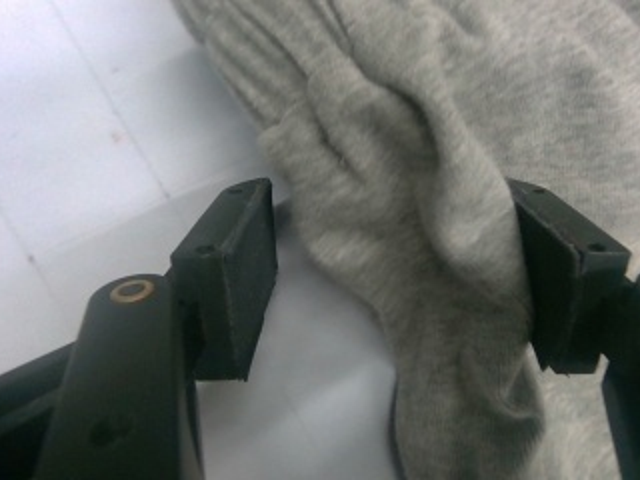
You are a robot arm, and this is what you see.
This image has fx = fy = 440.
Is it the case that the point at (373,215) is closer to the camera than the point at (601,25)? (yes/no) yes
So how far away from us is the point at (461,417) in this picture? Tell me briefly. Somewhere near 8.8 centimeters.
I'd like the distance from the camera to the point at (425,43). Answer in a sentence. It's about 8.5 centimeters away.
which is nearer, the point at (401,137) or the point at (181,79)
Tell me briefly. The point at (401,137), by the look of it.
